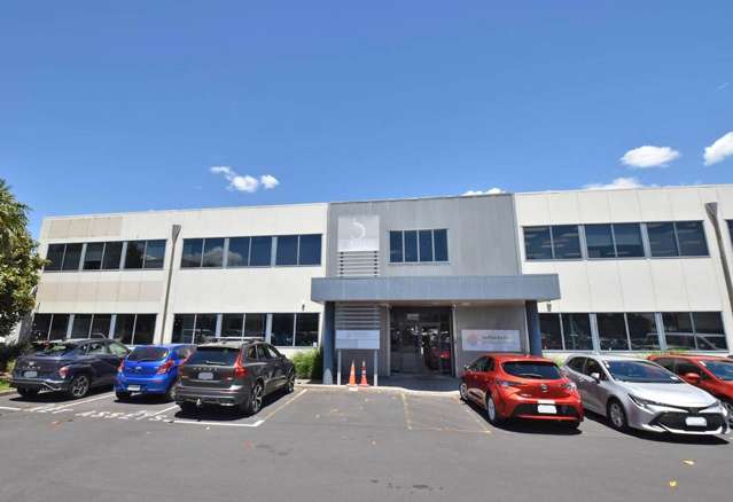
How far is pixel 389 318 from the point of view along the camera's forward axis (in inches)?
647

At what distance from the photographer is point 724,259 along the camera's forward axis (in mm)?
14898

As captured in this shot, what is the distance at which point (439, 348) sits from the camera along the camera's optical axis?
16359 mm

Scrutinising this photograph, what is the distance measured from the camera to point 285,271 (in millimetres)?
17391

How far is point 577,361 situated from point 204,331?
15373 millimetres

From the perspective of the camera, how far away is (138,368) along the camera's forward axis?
33.7 ft

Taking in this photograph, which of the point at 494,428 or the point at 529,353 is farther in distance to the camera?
the point at 529,353

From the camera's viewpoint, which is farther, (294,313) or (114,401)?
(294,313)

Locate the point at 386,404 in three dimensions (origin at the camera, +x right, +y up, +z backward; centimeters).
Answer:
(57, -447, -1082)

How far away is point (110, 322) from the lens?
1853 cm

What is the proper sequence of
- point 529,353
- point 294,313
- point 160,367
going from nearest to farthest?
point 160,367 → point 529,353 → point 294,313

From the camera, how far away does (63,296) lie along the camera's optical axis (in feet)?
63.3

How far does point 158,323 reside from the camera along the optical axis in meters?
17.9

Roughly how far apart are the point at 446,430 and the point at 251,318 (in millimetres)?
11577

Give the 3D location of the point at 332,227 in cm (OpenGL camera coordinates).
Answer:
(-163, 111, -1753)

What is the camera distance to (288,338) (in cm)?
1675

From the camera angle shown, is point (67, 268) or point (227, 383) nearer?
point (227, 383)

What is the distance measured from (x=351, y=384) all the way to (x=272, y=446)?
702cm

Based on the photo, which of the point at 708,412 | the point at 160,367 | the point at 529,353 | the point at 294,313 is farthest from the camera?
the point at 294,313

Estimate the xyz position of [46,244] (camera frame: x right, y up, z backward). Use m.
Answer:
(-17.56, 0.35, -20.34)

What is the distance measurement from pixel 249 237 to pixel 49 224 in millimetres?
12189

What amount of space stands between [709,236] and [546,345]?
805cm

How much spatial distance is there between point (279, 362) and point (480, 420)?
5858 millimetres
